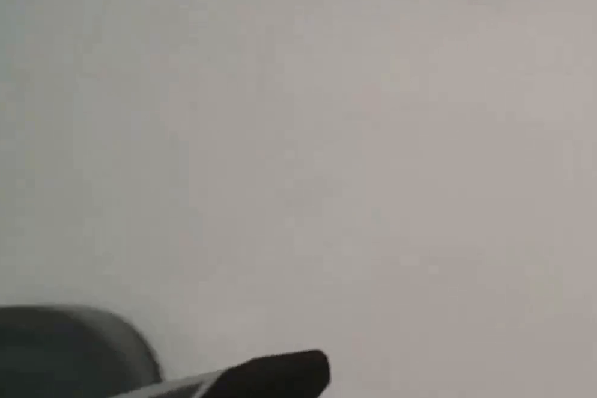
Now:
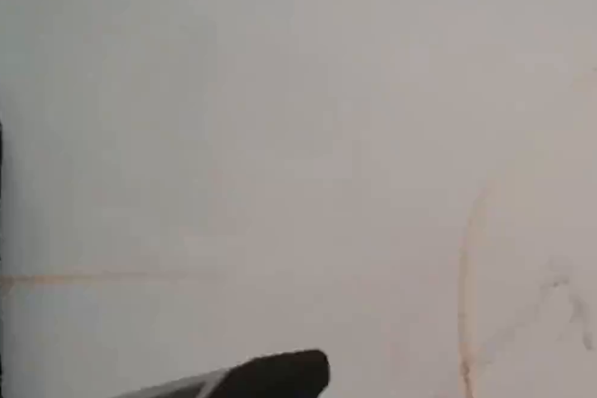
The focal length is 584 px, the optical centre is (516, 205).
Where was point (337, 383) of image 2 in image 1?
out of view
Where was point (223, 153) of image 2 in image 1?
[407, 353]
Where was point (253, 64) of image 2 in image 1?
[425, 259]
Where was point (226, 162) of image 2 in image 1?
[412, 361]
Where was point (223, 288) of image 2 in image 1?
out of view
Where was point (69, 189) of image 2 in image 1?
out of view
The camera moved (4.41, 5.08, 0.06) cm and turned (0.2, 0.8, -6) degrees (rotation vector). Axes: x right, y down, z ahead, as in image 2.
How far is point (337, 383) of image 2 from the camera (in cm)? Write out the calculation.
In image 1: out of view, so can't triangulate
Estimated depth ≈ 15.9 cm
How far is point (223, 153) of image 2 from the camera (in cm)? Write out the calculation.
In image 1: (407, 353)
Lens distortion: too large to triangulate
Estimated depth ≈ 15.4 cm
